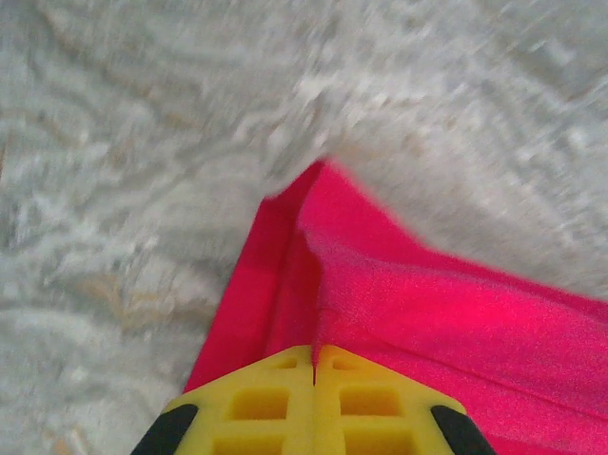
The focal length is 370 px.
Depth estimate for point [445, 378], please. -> 21.7 cm
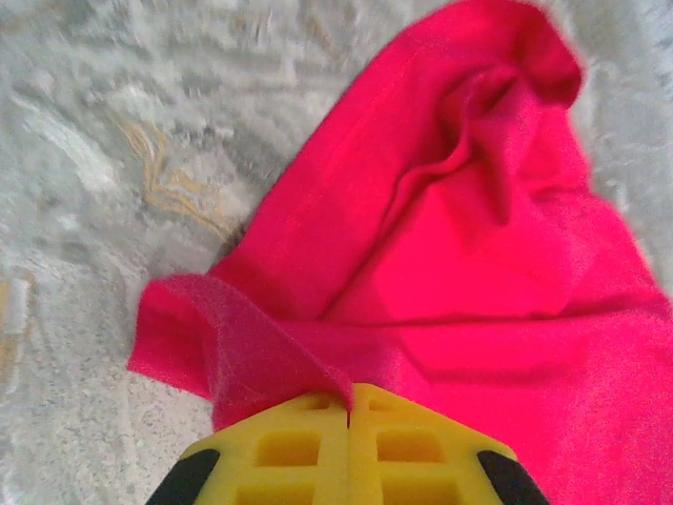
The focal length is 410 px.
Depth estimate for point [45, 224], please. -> 14.6 cm
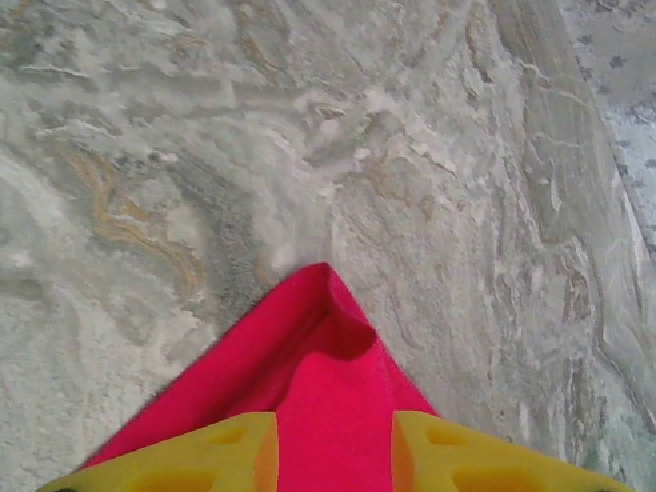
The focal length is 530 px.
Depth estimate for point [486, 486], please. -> 7.2 cm
